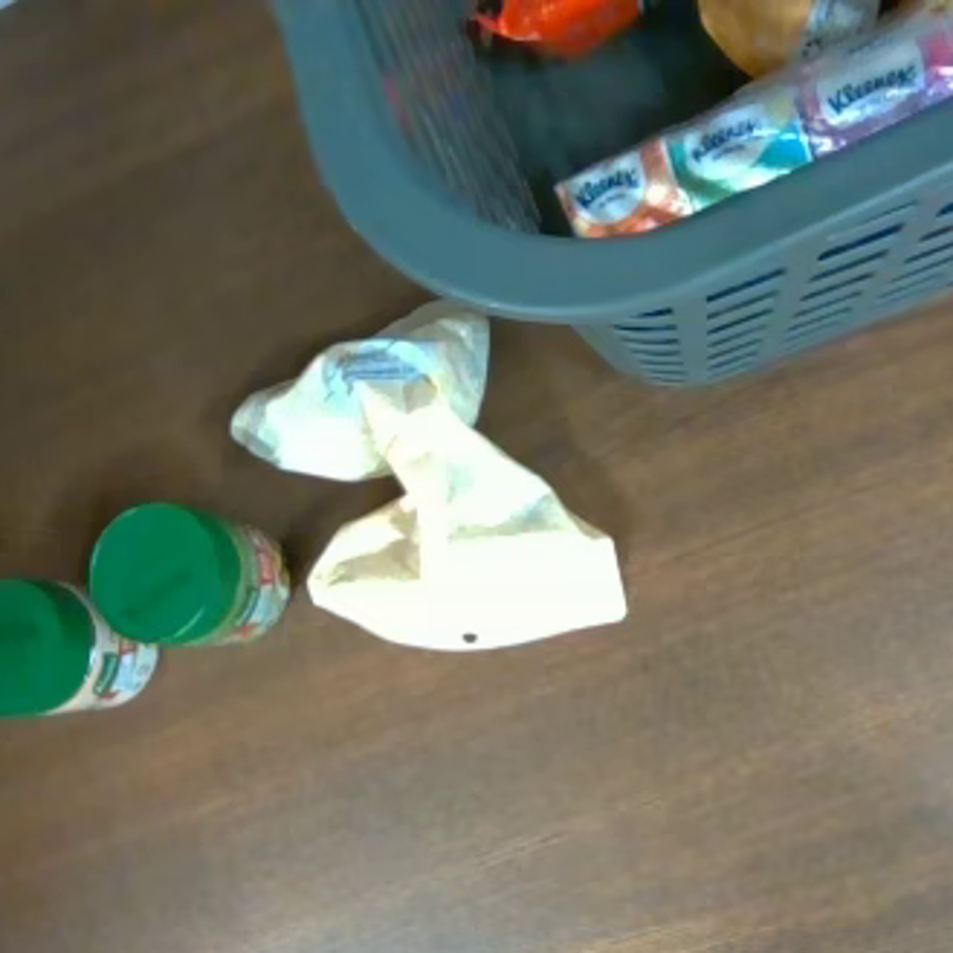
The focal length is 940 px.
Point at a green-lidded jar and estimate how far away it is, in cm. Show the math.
Position in the image: (189, 580)
Endpoints: (91, 574), (285, 574)
Size in the image = 285 - 91 = 194 px
True size ≈ 9.2 cm
Distance = focal length * true size / size in the image = 940 * 9.2 / 194 = 44.6 cm
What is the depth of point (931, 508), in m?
0.445
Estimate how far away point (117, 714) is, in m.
0.523
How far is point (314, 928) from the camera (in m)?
0.484
